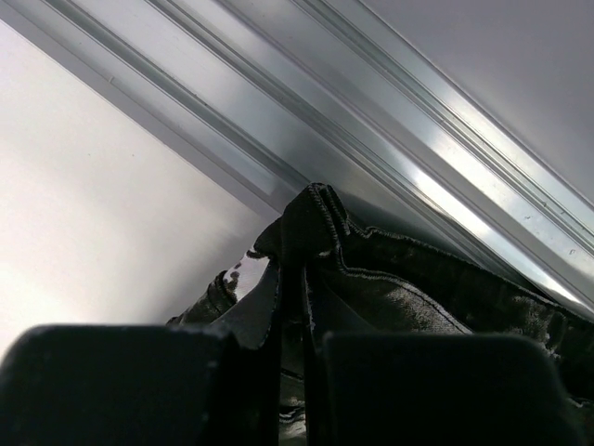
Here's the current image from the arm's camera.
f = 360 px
Tell me if the spot at x=485, y=59 is farther away than the spot at x=527, y=250. no
What distance is the spot at x=430, y=284 from the camera at? about 0.168 meters
What distance is the spot at x=420, y=110 from the camera at? about 0.161 meters
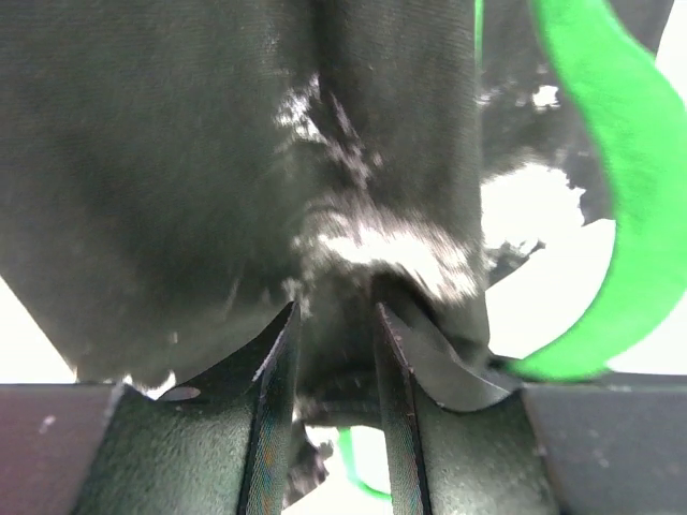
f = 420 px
Tell me if the spot at x=360, y=275 is farther away than the spot at x=304, y=147. yes
What distance is the spot at x=381, y=29 from the camera at? about 0.107 meters
What distance is the spot at x=446, y=328 from the camera at? about 0.157 meters
